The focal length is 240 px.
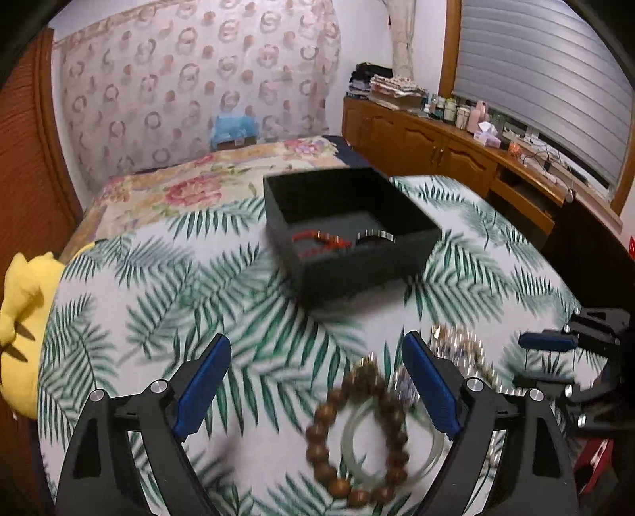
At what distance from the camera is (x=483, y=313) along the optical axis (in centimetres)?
19.9

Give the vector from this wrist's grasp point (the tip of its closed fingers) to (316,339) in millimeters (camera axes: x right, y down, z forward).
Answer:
(-1, 17, 48)

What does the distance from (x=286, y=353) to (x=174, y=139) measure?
2.013m

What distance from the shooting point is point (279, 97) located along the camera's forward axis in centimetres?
159.4

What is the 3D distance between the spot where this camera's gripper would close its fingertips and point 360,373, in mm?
45

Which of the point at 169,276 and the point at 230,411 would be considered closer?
the point at 230,411

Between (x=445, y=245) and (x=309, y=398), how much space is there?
228 mm

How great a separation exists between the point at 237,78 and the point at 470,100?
175.1cm

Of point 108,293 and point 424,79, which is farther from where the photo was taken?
point 424,79

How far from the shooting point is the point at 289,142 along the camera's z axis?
128.4cm

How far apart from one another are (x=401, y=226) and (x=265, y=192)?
14.3 cm

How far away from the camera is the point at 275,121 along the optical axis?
1719 mm

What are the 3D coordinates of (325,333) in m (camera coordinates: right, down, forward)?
(0.006, 0.048, 0.183)

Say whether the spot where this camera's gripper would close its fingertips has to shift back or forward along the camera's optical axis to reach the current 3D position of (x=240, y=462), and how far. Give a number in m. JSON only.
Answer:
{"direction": "back", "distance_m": 0.018}

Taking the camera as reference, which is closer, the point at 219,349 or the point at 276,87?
the point at 219,349

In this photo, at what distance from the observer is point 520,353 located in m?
0.167

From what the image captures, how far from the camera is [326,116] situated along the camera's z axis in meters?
1.875

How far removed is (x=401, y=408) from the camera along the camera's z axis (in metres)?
0.131

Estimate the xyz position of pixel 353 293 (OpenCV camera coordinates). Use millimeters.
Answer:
(30, 19, 205)

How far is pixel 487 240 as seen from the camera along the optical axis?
28.1 centimetres

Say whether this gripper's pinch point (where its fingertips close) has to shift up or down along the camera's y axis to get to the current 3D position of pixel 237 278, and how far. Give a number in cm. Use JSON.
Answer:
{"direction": "up", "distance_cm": 2.7}

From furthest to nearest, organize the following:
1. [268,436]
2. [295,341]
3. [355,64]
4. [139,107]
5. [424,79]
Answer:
1. [355,64]
2. [424,79]
3. [139,107]
4. [295,341]
5. [268,436]

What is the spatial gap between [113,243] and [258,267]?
0.717 feet

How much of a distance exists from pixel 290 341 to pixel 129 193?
47.90 inches

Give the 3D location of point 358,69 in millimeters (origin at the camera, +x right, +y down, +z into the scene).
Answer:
(353, -1713, 1544)

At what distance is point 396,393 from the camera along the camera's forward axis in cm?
13.7

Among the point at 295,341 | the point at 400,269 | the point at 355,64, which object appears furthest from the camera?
the point at 355,64
